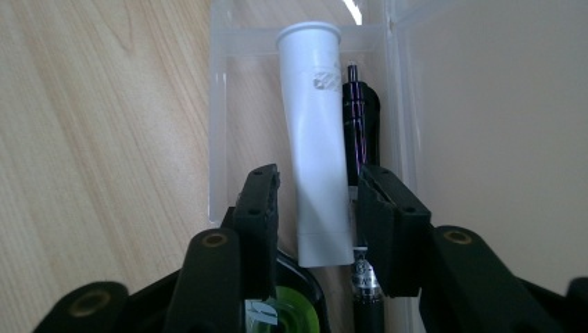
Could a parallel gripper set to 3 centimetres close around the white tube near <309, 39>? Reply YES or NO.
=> YES.
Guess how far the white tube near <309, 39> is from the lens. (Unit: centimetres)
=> 11.0 centimetres.
